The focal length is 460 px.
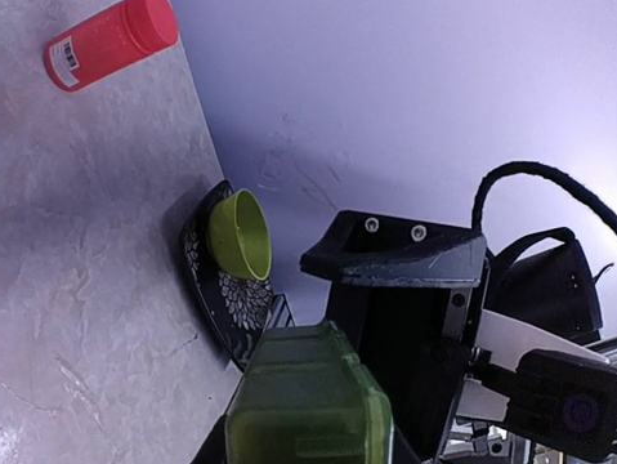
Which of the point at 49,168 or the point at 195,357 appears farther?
the point at 195,357

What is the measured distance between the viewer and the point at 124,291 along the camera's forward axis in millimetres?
368

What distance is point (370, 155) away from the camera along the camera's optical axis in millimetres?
713

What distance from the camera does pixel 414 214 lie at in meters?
0.733

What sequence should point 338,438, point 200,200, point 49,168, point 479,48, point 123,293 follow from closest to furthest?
point 338,438
point 49,168
point 123,293
point 200,200
point 479,48

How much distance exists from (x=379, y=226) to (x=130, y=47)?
247mm

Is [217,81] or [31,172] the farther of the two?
[217,81]

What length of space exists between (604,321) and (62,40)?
37.23 inches

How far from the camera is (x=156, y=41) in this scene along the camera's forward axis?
309mm

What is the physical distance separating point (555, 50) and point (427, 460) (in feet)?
2.203

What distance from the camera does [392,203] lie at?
733 mm

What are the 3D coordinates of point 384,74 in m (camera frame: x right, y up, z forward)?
(0.118, 0.242, 0.668)

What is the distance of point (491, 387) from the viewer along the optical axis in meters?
0.174

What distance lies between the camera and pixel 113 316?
0.346m

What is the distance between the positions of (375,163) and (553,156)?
0.298 meters

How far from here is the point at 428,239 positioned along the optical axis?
172mm

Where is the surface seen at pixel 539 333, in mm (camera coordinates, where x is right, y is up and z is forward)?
(100, -45, 178)

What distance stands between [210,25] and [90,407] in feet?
1.989

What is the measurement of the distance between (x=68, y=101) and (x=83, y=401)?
9.65 inches

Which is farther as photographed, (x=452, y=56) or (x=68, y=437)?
(x=452, y=56)

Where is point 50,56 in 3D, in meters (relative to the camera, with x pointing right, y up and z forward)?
(-0.211, 0.141, 0.311)

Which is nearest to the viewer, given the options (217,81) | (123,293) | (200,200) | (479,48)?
(123,293)

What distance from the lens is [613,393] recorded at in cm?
12.7
